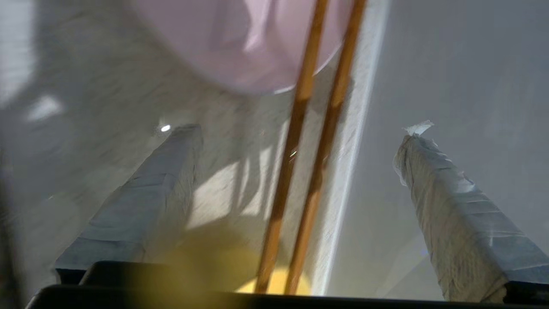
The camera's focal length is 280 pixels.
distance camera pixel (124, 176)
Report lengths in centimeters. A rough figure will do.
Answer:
13 centimeters or so.
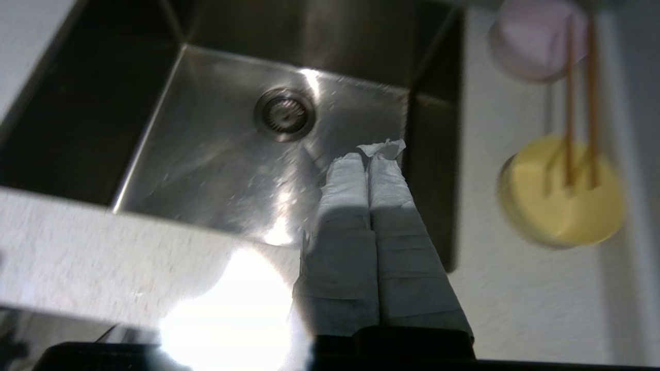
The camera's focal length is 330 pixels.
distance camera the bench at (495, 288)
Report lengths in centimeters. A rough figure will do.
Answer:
33 centimeters or so.
